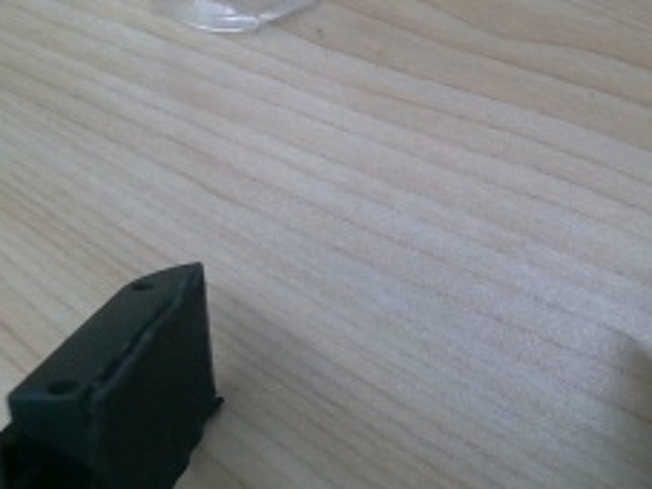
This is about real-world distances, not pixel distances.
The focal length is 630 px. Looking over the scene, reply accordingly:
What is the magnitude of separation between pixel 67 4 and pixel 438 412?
0.131m

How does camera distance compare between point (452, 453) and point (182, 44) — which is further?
point (182, 44)

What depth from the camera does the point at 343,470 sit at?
0.317ft

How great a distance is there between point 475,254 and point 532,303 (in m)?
0.014

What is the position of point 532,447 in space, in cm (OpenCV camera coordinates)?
(3.3, 3.2, 9.5)

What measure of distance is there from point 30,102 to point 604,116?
0.124m

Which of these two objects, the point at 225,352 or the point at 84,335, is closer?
the point at 84,335

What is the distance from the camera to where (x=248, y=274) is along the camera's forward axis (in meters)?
0.116

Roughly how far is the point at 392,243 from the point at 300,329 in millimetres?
24

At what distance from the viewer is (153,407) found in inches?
2.85

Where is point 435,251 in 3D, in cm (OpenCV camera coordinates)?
(2.0, 0.1, 11.4)

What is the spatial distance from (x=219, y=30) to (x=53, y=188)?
0.172ft

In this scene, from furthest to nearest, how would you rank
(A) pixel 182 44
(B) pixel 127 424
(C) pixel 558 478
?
(A) pixel 182 44, (C) pixel 558 478, (B) pixel 127 424

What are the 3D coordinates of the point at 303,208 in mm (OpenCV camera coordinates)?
(-4, -7, 122)

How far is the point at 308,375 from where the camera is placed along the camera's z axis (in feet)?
0.344

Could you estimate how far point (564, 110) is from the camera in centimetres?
12.8

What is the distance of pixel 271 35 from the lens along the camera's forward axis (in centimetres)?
14.7

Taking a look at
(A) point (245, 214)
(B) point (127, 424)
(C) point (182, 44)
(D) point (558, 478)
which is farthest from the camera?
(C) point (182, 44)

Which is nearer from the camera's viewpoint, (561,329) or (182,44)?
(561,329)

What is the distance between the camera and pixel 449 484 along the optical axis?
9.4 centimetres

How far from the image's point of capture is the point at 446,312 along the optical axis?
0.355 ft

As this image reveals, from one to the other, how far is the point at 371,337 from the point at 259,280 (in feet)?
0.076

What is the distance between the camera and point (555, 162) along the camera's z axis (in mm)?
122
